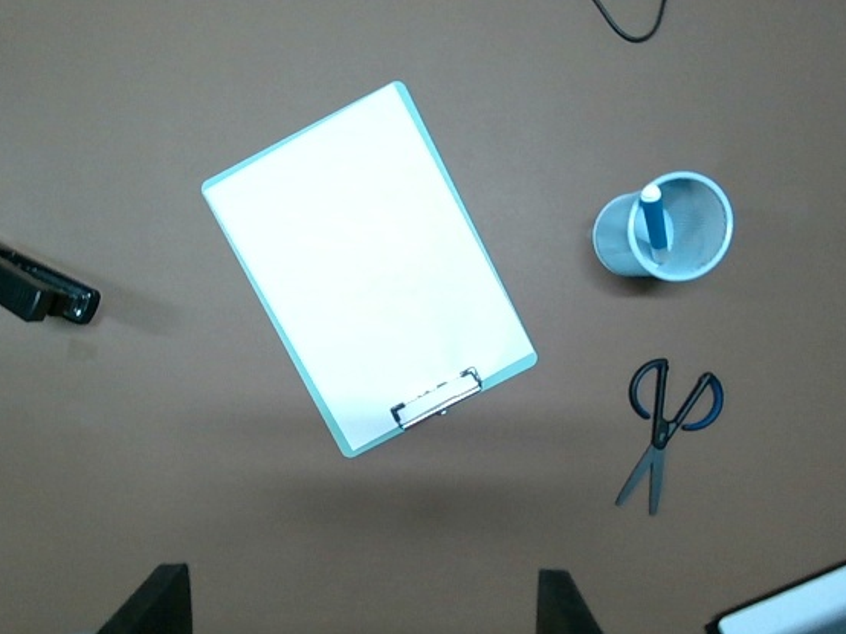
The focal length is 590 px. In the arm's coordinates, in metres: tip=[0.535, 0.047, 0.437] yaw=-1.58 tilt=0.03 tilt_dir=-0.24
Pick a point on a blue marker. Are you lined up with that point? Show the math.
Blue marker: pixel (651, 197)
Spot straight below the gripper: (390, 391)
Error right in the image ≈ 0.212 m
Error up in the image ≈ 0.168 m
Image right, in the arm's axes = (cos(yaw), sin(yaw)) = (cos(-1.58), sin(-1.58)) = (-0.009, -1.000)
Image up, in the arm's axes = (-sin(yaw), cos(yaw)) = (1.000, -0.009)
Move = error right * image right + error up * image up = 0.212 * (-0.009, -1.000) + 0.168 * (1.000, -0.009) = (0.166, -0.214) m
Target = tip + move = (0.535, 0.047) + (0.166, -0.214) = (0.701, -0.167) m
Length of the move = sqrt(0.166^2 + (-0.214)^2) = 0.271 m
Lined up (within 0.02 m)? 0.271 >= 0.02, so no
